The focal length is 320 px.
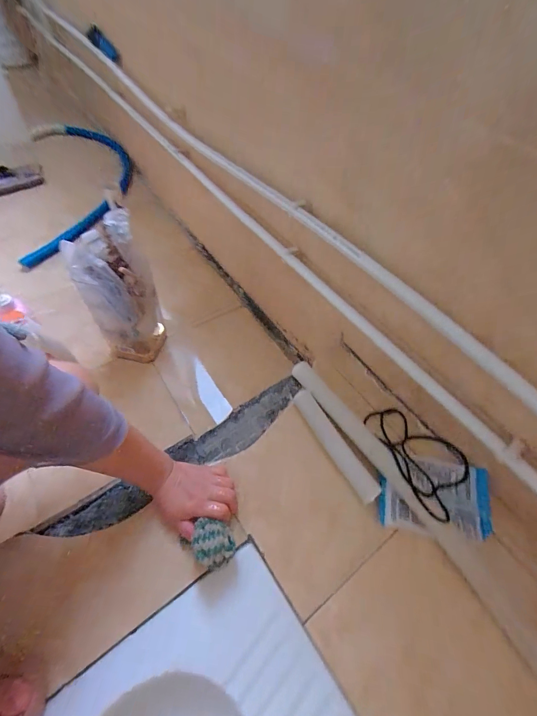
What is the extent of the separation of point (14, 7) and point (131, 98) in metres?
1.250

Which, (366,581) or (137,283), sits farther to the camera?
(137,283)

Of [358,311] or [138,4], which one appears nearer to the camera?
[358,311]

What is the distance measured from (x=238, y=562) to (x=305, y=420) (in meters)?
0.229

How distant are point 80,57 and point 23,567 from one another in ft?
5.390

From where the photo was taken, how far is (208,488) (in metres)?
0.450

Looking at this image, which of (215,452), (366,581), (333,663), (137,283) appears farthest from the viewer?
(137,283)

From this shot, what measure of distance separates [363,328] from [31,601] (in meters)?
0.589

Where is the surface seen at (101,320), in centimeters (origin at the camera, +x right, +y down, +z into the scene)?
(-35.6, -8.0, 68.6)

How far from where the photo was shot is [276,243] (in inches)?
26.08

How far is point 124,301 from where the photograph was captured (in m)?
0.616

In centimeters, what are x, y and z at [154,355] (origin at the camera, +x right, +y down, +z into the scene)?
(-26.8, -0.7, 75.9)

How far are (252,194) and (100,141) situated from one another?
121.4 cm

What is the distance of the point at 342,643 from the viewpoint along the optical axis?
15.58 inches

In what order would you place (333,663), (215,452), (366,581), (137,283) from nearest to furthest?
1. (333,663)
2. (366,581)
3. (215,452)
4. (137,283)

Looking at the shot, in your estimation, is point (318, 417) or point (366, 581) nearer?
point (366, 581)

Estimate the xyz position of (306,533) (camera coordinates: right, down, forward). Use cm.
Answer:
(5.5, 24.8, 46.0)

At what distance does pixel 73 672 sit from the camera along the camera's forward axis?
364 millimetres

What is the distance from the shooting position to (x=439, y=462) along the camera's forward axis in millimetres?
533

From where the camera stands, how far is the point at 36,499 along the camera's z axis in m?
0.614

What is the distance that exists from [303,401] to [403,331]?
0.201 meters

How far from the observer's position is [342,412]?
0.555 meters

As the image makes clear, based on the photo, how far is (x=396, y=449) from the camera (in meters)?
0.523
